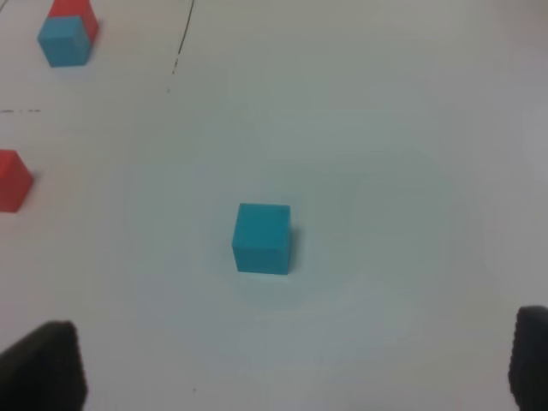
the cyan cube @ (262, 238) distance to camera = 38 cm.
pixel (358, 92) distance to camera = 55 cm.
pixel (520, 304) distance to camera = 39 cm.
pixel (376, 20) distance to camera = 63 cm.
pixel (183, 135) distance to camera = 51 cm.
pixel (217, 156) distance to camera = 49 cm.
